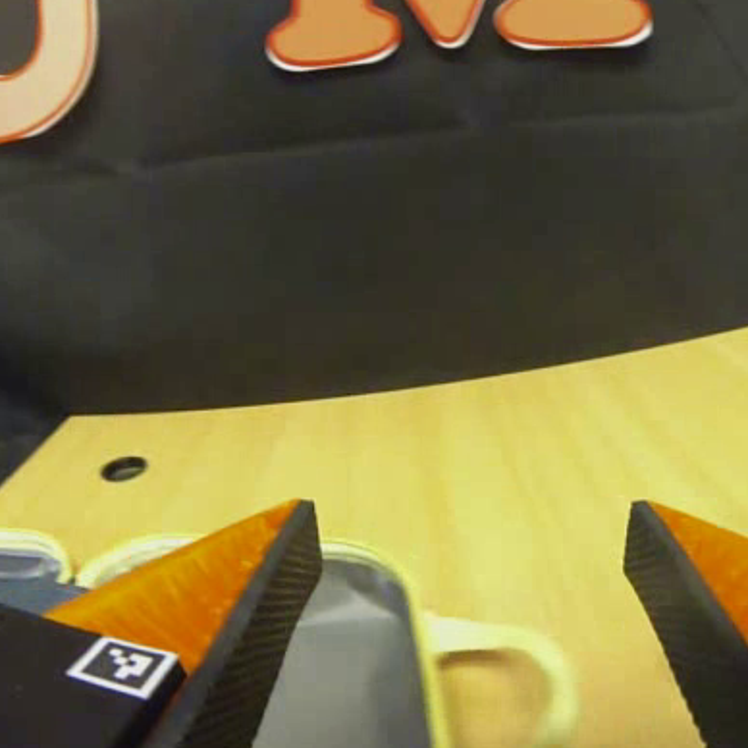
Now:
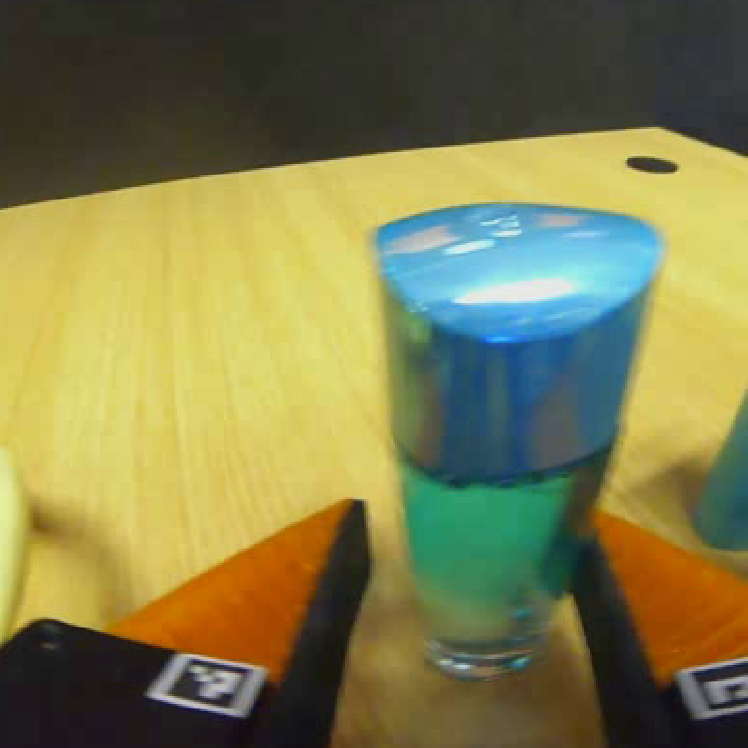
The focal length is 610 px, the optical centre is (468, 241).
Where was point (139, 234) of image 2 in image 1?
[486, 432]
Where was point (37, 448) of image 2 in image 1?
[469, 608]
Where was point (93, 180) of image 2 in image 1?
[422, 372]
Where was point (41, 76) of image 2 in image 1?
[379, 294]
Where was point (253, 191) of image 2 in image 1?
[565, 389]
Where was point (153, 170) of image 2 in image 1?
[473, 364]
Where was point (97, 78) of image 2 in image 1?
[429, 296]
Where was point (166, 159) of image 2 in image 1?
[485, 356]
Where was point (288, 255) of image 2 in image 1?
[613, 456]
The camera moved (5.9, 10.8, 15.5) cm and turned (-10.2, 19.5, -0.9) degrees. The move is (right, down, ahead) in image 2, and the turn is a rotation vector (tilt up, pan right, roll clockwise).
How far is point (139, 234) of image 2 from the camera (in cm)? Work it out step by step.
Same point in image 1: (486, 432)
Lens distortion: too large to triangulate
Depth: about 39.0 cm
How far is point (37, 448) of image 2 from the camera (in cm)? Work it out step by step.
Same point in image 1: (469, 608)
Lens distortion: too large to triangulate
Depth: about 19.5 cm
